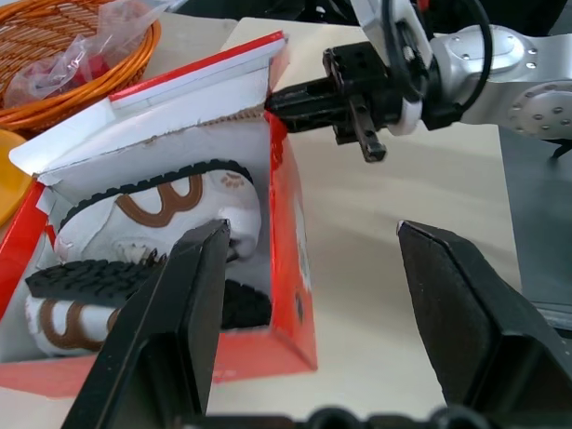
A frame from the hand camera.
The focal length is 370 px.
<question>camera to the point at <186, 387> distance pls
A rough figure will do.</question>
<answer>Its depth is about 64mm.</answer>
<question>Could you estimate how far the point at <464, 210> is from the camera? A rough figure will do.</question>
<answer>It's roughly 325mm from the lens.</answer>
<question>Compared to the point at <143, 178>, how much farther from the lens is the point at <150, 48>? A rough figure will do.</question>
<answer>Looks like 126mm.</answer>
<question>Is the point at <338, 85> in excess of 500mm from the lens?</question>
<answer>no</answer>
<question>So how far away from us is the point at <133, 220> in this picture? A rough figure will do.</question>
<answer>Somewhere near 241mm.</answer>
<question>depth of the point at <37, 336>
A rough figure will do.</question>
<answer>That's 194mm.</answer>
